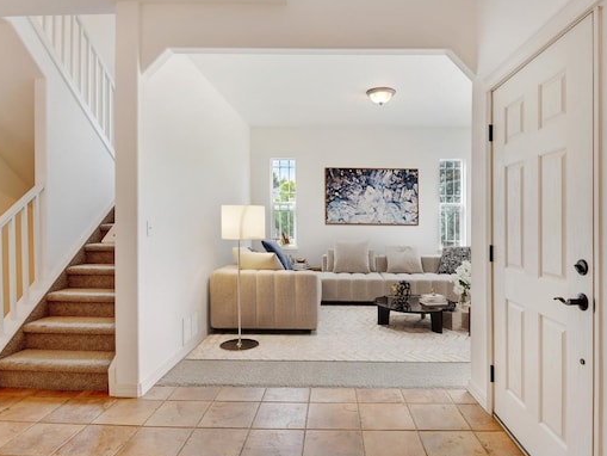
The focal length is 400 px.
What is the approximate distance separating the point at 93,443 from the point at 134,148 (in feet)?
5.81

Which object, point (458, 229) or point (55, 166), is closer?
point (55, 166)

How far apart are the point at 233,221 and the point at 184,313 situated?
97 cm

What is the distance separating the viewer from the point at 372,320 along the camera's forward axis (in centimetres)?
475

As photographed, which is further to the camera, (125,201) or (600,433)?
(125,201)

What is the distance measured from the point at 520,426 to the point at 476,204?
51.9 inches

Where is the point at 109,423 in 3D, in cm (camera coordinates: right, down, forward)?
(-113, 114, 241)

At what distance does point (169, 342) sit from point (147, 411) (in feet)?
2.57

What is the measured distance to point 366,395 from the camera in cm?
271

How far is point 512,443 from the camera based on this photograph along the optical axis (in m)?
2.07

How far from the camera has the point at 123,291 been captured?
2749 mm

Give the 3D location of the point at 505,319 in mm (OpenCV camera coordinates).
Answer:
(1173, 529, 2234)

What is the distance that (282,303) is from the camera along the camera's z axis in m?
4.19

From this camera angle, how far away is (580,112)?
1514mm

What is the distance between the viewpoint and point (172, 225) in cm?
339

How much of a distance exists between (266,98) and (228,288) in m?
2.47

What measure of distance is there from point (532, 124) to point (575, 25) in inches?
18.5

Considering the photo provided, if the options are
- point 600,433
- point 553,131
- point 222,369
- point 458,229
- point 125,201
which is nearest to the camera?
point 600,433

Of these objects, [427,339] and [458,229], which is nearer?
[427,339]

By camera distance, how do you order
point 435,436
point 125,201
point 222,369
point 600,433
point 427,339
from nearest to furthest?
point 600,433 < point 435,436 < point 125,201 < point 222,369 < point 427,339

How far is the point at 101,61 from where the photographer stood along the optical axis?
174 inches

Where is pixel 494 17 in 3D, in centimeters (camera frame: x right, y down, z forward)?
(115, -127, 229)

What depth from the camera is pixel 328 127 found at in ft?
21.7
